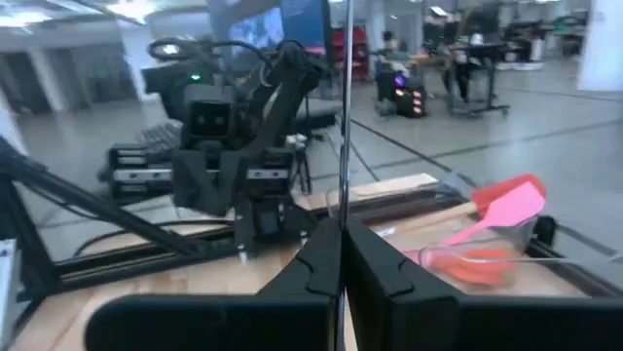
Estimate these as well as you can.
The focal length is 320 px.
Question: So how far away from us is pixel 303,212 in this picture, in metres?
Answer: 0.584

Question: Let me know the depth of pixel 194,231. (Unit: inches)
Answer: 23.7

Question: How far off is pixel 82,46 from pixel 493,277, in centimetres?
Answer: 583.4

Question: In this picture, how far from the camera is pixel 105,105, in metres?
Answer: 4.932

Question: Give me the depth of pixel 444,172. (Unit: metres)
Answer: 2.942

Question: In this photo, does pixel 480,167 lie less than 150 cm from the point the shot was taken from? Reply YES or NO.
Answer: NO.

